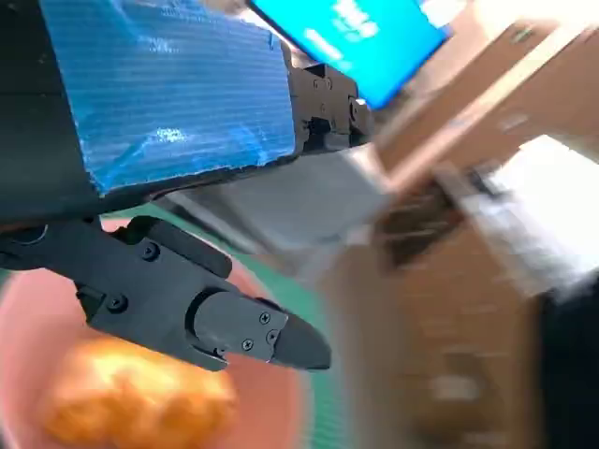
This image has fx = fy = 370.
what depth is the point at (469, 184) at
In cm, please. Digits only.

304.5

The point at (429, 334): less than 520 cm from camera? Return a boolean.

true

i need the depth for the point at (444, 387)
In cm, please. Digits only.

215.6

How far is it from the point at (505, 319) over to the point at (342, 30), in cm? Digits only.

193.8

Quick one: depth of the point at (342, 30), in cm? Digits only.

109.3

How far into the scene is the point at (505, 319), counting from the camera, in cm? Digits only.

218.8

